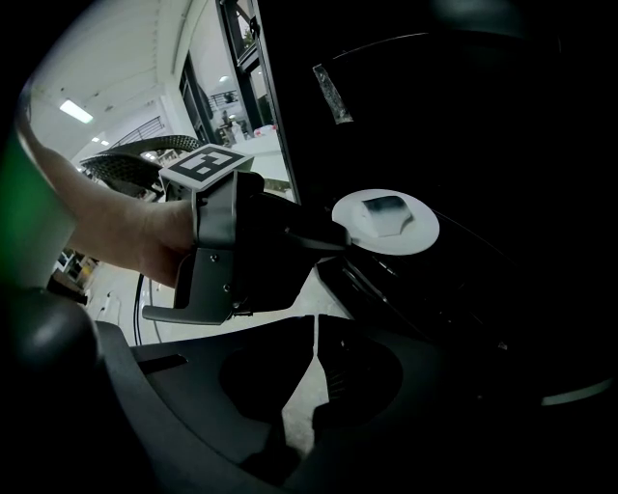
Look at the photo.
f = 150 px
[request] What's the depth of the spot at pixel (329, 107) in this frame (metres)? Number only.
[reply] 0.137
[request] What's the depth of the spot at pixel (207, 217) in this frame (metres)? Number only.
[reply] 0.094
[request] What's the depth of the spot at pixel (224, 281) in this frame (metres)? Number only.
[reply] 0.099
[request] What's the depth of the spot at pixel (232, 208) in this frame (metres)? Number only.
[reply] 0.098
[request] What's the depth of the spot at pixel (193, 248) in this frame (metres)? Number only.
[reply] 0.100
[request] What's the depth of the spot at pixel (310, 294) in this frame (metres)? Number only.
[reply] 0.416
